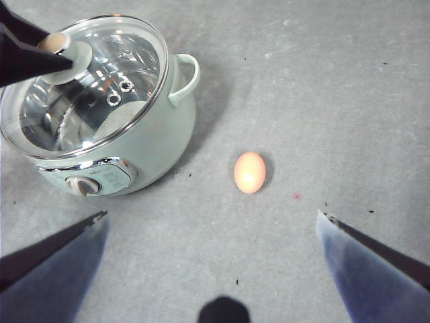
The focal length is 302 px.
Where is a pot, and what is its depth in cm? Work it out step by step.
Location: (161, 141)
Edge pixels: (43, 174), (167, 47)
Size in the image = √((167 - 43)² + (174 - 47)²) = 177 px
Physical size ≈ 22.3 cm
Depth = focal length × physical size / size in the image = 302 × 22.3 / 177 = 38.0 cm
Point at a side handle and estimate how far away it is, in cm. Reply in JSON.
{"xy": [184, 77], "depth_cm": 40.6}
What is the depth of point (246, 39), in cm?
56.3
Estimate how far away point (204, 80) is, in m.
0.538
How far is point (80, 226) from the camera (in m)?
0.109
